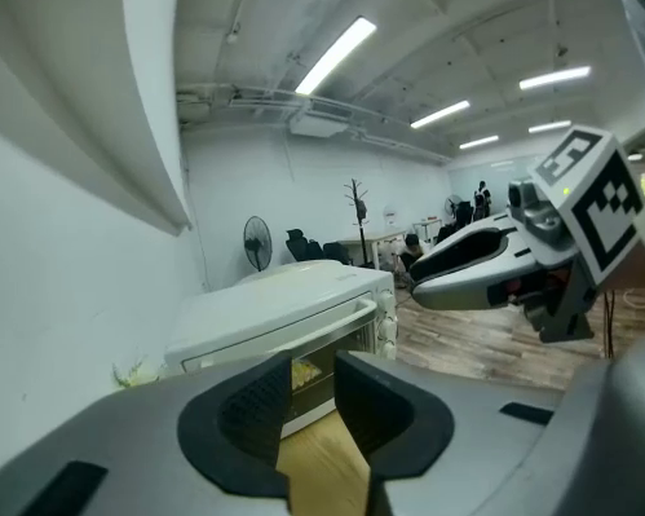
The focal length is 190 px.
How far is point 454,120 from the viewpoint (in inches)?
159.36

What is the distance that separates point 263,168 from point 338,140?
181.9cm

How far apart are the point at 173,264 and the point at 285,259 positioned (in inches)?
82.07

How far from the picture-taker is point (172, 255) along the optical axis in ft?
4.069

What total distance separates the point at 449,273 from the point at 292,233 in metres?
2.920

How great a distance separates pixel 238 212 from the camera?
9.292 feet

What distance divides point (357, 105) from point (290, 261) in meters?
3.273

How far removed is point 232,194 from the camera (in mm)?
2772

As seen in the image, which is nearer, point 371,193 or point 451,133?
point 371,193

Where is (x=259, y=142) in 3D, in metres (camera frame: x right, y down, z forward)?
(-1.057, -1.980, 2.951)

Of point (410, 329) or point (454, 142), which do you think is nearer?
point (410, 329)

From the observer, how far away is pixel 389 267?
3.977 meters

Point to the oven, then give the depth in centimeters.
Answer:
(279, 318), 26.9 centimeters

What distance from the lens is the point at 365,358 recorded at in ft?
0.299

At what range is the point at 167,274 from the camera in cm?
95.1

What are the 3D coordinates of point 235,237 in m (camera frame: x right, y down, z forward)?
(-1.327, -0.322, 2.817)

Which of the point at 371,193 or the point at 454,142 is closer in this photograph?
the point at 371,193

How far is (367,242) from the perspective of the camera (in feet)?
10.616
